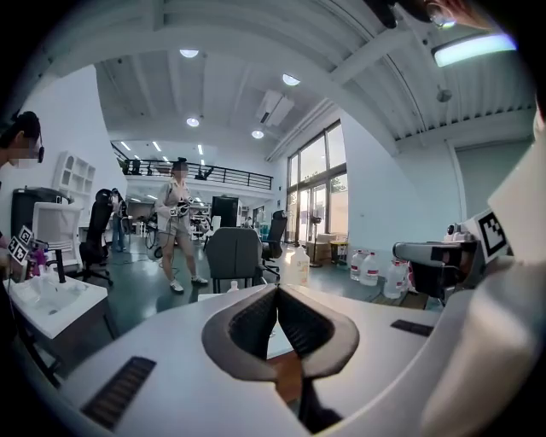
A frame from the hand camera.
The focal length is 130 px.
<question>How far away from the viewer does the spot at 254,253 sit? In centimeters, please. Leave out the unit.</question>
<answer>99.1</answer>
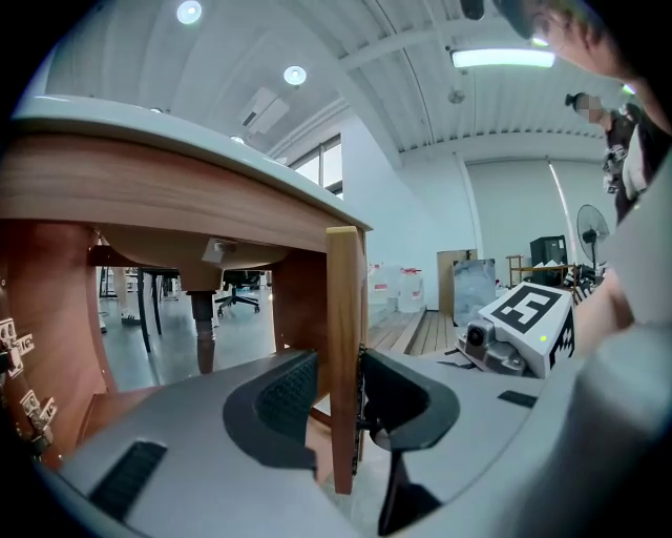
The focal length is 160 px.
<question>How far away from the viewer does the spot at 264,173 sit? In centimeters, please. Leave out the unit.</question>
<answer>15.0</answer>
